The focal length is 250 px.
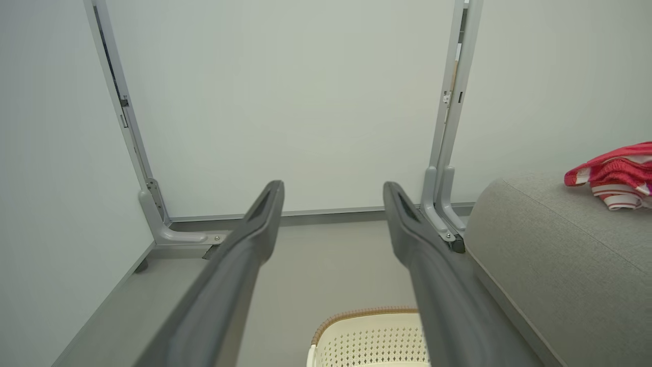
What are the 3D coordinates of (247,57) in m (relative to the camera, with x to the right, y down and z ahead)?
(-0.220, -0.330, 0.687)

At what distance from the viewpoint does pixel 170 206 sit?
0.854 meters

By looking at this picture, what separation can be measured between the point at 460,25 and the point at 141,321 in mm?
1189

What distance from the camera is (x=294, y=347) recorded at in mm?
558

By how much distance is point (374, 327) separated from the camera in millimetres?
481

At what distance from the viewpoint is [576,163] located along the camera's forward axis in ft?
3.046

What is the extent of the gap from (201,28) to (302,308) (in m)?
0.783

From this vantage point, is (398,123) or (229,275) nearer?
(229,275)

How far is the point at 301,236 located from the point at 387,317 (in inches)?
18.69

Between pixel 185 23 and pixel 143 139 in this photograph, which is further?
pixel 143 139

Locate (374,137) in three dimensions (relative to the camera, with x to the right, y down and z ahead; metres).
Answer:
(0.157, -0.127, 0.825)

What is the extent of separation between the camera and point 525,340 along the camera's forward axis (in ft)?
1.690

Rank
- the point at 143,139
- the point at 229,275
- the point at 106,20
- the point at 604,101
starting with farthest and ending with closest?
the point at 604,101 → the point at 143,139 → the point at 106,20 → the point at 229,275

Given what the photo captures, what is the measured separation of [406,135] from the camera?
0.833 m

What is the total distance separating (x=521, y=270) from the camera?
1.633ft

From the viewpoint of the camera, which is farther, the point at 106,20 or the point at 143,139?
the point at 143,139

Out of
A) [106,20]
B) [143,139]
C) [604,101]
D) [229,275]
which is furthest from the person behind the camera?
[604,101]

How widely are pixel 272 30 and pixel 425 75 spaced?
46.6 cm

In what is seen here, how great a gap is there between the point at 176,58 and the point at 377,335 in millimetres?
838

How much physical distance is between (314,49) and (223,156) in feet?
1.403

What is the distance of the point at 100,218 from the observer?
0.558m

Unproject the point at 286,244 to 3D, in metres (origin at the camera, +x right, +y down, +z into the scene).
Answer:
(-0.141, 0.238, 0.867)

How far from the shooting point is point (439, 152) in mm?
872
